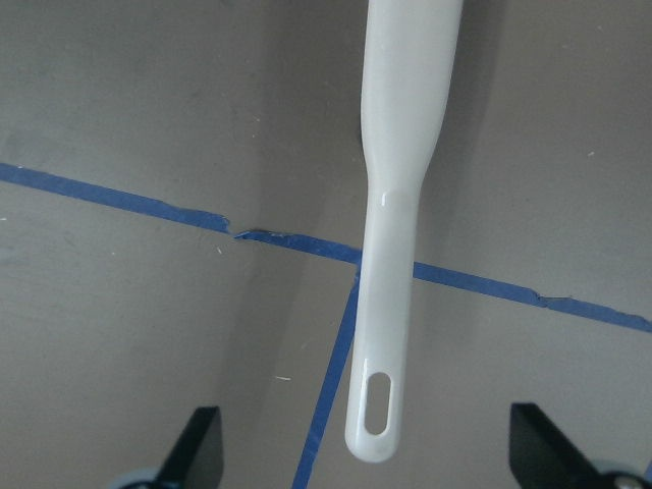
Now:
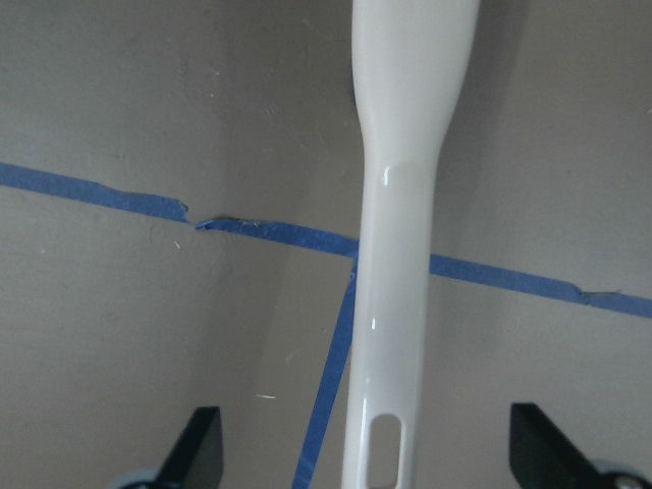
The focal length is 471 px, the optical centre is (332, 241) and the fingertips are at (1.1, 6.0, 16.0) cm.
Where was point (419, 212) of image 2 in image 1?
[406, 227]
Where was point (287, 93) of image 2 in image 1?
[310, 135]
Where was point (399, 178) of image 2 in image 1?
[393, 202]
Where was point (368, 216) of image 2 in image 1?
[369, 231]
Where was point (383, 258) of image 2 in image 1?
[380, 260]
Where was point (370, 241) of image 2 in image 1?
[370, 250]
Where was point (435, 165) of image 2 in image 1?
[419, 192]
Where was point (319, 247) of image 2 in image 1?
[330, 255]
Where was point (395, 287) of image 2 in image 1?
[388, 282]
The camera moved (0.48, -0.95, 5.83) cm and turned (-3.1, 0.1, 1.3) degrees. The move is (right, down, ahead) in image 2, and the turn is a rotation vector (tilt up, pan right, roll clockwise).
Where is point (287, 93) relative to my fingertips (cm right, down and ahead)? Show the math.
Same point in image 1: (310, 135)
Lens distortion: small
With the camera's turn undone = (310, 135) rotated by (3.1, -0.1, -1.3) degrees = (306, 108)
Disparity in x = 306 - 287 = 19 px
Pixels from centre = 306 - 332 = -26 px
Depth = (focal length × move right - pixels from centre × move ahead) / disparity = (471 × 0.48 - (-26) × 5.83) / 19 = (226.08 - (-151.58)) / 19 = 377.66 / 19 = 19.9 cm
Right of the camera = (x - centre x) × depth / focal length = (287 - 332) × 19.9 / 471 = -1.9 cm
Down from the camera = (y - centre y) × depth / focal length = (93 - 241) × 19.9 / 471 = -6.3 cm
From the fingertips = (right, down, depth) - fingertips = (-1.9, -6.3, 19.9) - (1.1, 6.0, 16.0) = (-3.0, -12.3, 3.9) cm
Would closing now pinch that exact spot? no
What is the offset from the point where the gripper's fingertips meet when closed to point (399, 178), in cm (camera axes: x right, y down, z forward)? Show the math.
Same point in image 1: (393, 202)
Lens distortion: small
With the camera's turn undone = (393, 202) rotated by (3.1, -0.1, -1.3) degrees = (391, 175)
Disparity in x = 391 - 399 = -8 px, too small to triangulate
Estimated depth ≈ 15.1 cm
Right of the camera = (x - centre x) × depth / focal length = (399 - 332) × 15.1 / 471 = 2.1 cm
Down from the camera = (y - centre y) × depth / focal length = (178 - 241) × 15.1 / 471 = -2.0 cm
From the fingertips = (right, down, depth) - fingertips = (2.1, -2.0, 15.1) - (1.1, 6.0, 16.0) = (1.0, -8.0, -0.9) cm
Would closing now pinch that exact spot? no
